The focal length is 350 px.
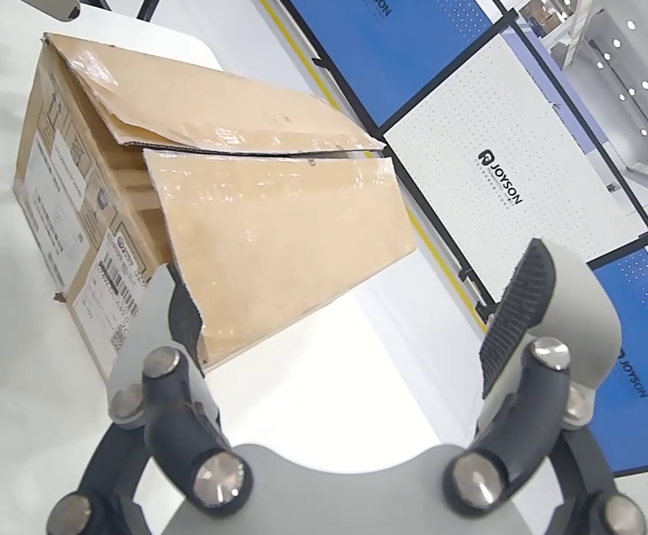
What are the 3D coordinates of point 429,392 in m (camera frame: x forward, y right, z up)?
(1.509, 0.444, -0.551)

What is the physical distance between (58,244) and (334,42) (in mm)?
2605

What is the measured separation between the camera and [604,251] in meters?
1.86

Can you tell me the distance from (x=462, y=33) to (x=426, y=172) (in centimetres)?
90.4

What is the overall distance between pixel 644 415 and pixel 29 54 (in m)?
3.09

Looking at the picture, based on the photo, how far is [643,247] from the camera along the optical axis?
5.661 feet

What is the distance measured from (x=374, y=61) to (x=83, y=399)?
249.0cm

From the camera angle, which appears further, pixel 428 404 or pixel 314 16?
pixel 314 16

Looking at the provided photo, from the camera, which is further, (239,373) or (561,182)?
(561,182)

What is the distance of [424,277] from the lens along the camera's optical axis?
1917mm

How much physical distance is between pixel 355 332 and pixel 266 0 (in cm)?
261.7

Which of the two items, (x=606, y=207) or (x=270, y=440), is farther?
(x=606, y=207)

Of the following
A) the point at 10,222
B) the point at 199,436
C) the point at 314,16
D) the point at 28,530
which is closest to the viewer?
the point at 199,436

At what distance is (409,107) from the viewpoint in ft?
7.27

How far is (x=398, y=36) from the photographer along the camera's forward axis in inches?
81.52

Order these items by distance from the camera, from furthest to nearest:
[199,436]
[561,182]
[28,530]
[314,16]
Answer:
1. [314,16]
2. [561,182]
3. [28,530]
4. [199,436]

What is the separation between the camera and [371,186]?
374mm

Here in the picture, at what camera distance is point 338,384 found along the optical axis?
1.473 feet

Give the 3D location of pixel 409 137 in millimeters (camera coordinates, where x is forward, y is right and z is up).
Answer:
(2300, 573, 866)

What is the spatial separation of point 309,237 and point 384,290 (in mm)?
1392

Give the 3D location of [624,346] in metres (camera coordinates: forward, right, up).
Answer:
(1.949, 1.835, -0.518)

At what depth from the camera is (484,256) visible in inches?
90.78

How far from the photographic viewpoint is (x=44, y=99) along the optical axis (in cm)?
23.1
